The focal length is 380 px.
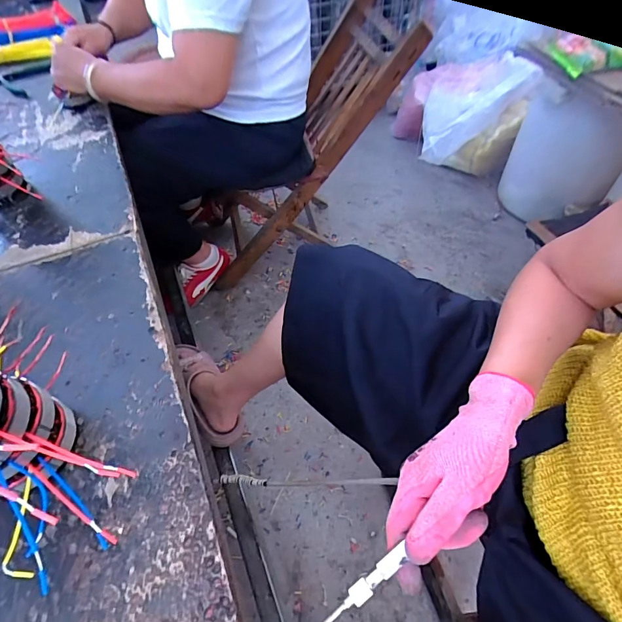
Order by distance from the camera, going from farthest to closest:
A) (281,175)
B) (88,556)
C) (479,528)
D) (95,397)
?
(281,175) → (95,397) → (88,556) → (479,528)

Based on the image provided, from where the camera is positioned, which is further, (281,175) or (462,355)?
(281,175)

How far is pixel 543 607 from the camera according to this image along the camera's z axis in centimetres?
32.0

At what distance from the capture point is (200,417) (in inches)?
28.33

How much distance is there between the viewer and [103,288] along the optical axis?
0.483 m

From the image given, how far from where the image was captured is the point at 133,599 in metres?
0.291

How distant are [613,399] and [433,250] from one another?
40.28 inches

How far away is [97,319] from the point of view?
453 mm

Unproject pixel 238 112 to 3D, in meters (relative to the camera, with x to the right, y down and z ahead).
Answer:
(-0.154, -0.421, 0.801)

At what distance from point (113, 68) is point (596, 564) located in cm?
96.5

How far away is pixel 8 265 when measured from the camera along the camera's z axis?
1.682 feet

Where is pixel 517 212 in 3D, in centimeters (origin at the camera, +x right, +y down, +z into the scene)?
(72.4, -34.5, 132.2)

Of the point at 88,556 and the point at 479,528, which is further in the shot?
the point at 88,556

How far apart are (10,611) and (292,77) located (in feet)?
2.960

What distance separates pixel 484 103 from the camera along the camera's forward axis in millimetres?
1229

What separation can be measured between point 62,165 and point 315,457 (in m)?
0.781

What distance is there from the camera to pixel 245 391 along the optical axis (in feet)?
2.254

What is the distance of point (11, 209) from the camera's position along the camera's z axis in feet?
1.981

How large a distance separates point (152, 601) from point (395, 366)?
338 mm

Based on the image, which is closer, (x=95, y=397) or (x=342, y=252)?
(x=95, y=397)

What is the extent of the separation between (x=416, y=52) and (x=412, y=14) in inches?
39.94

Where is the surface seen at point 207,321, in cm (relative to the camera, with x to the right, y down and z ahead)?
(-30.6, 3.0, 111.1)

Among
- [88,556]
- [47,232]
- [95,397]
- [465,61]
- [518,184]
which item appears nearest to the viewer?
[88,556]
